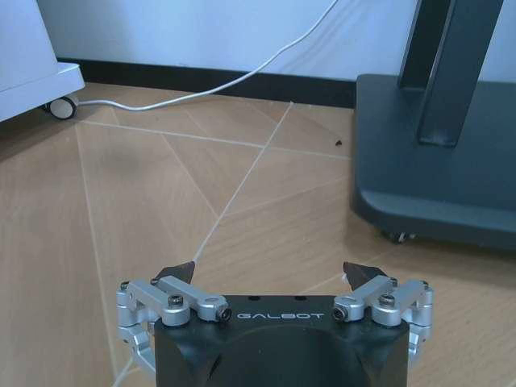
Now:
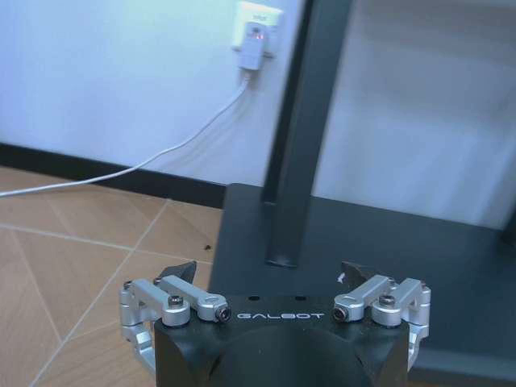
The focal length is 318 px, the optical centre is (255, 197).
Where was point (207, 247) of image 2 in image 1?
[338, 143]
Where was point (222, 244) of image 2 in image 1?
[363, 128]
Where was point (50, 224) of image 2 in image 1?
[190, 129]
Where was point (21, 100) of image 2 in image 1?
[150, 16]
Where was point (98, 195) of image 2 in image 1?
[226, 103]
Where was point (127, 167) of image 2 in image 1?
[247, 72]
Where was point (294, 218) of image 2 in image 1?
[458, 85]
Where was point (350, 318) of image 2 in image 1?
on the gripper
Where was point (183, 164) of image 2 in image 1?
[305, 62]
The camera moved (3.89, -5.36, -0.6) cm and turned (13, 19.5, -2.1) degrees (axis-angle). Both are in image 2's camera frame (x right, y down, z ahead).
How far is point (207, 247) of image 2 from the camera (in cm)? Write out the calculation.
Same point in image 1: (338, 143)
Lens distortion: small
Without the rotation = (338, 143) rotated by (-13, -19.5, 2.1) degrees = (228, 218)
Disparity in y = 218 - 247 = -29 px
Pixels from centre = 218 - 197 = 21 px
Depth = (focal length · move down - pixels from centre · move ahead) / disparity = (318 · (-5.36) - 21 · (-0.6)) / (-29) = (-1704.48 - (-12.6)) / (-29) = -1691.88 / (-29) = 58.3 cm
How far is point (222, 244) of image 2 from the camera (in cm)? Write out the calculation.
Same point in image 1: (363, 128)
Lens distortion: small
Without the rotation = (363, 128) rotated by (-13, -19.5, 2.1) degrees = (250, 205)
Disparity in y = 205 - 244 = -39 px
Pixels from centre = 205 - 197 = 8 px
Depth = (focal length · move down - pixels from centre · move ahead) / disparity = (318 · (-5.36) - 8 · (-0.6)) / (-39) = (-1704.48 - (-4.8)) / (-39) = -1699.68 / (-39) = 43.6 cm
